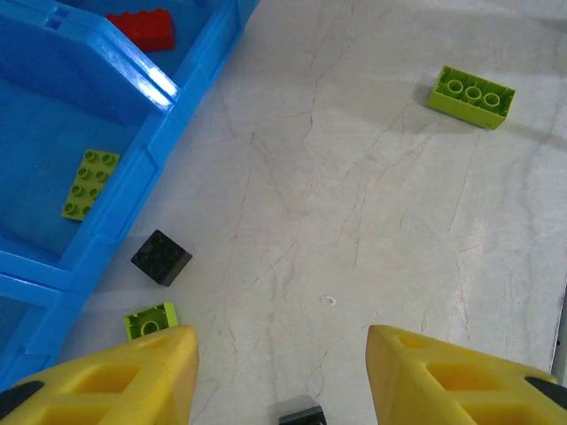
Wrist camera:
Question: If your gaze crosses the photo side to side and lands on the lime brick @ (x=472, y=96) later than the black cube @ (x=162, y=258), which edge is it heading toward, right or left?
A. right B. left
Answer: A

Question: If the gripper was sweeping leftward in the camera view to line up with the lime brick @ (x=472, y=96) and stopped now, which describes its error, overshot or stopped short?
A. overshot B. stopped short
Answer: A

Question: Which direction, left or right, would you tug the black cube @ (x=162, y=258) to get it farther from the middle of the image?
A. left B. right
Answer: A

